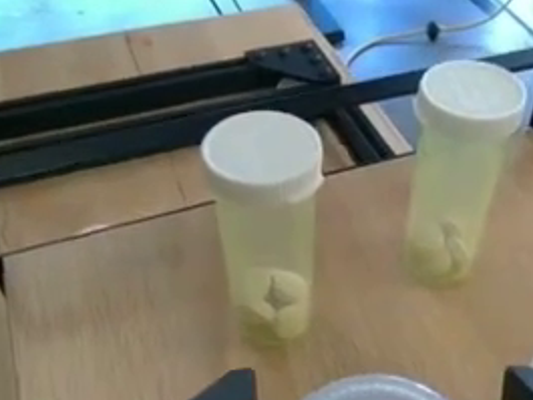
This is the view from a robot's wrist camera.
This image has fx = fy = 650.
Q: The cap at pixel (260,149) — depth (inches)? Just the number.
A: 5.7
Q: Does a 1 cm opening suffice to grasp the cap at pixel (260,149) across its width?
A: no
